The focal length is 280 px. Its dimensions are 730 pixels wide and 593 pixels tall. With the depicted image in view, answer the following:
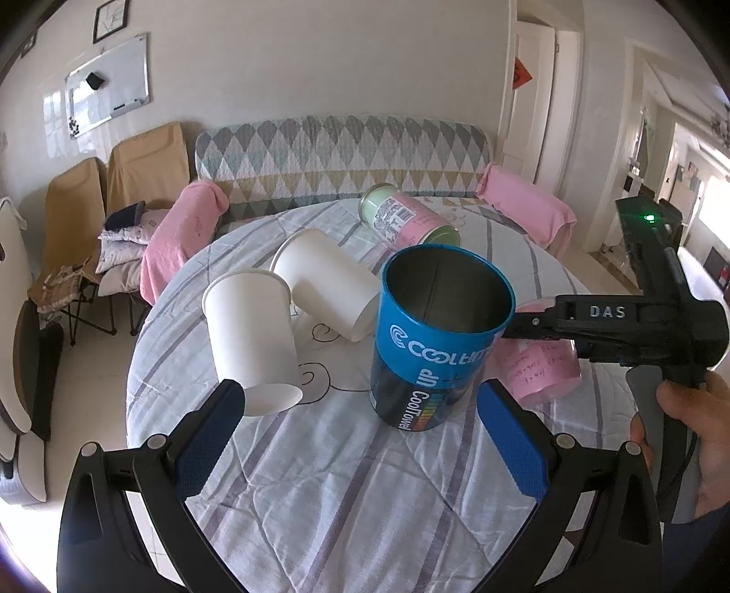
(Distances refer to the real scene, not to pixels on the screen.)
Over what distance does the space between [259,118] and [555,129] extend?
2372 mm

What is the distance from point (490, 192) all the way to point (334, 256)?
148.0 cm

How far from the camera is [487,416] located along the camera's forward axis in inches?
3.66

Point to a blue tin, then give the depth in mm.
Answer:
(434, 338), 107 mm

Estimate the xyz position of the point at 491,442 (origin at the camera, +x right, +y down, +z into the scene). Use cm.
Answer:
(9.2, 9.8, 16.1)

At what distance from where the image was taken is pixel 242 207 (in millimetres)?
1143

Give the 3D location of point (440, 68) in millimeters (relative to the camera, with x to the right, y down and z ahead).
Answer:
(464, -1304, 1124)

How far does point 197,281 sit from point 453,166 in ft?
4.677

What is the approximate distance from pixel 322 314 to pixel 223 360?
85 millimetres

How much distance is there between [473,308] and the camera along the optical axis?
15.6 centimetres

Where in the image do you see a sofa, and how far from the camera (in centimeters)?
(338, 155), 116.4 centimeters

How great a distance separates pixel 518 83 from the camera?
1.657 m

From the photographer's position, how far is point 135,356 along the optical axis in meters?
0.205

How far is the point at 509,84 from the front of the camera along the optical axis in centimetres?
123.4

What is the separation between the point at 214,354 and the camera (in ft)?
0.542

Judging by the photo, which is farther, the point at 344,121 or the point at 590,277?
the point at 590,277

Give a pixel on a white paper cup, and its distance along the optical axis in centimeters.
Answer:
(253, 333), 16.5 centimeters

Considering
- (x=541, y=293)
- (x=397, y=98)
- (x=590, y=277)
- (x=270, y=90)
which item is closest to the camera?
(x=541, y=293)

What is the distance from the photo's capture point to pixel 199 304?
255mm

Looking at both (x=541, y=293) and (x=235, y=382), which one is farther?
(x=541, y=293)

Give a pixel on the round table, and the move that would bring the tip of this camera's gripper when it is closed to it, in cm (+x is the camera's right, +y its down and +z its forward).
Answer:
(320, 479), offset (-2.3, 7.4, 1.4)
